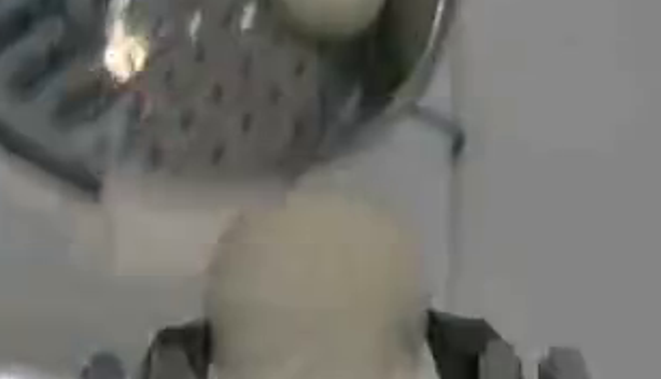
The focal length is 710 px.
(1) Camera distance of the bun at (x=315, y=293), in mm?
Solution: I'd estimate 195 mm.
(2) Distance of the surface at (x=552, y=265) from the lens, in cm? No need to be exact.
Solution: Maybe 54 cm.
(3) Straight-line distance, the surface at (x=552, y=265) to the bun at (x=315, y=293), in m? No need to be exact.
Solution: Roughly 0.38 m.
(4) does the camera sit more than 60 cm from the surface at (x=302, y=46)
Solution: Nope.
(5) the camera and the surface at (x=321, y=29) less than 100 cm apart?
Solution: Yep.
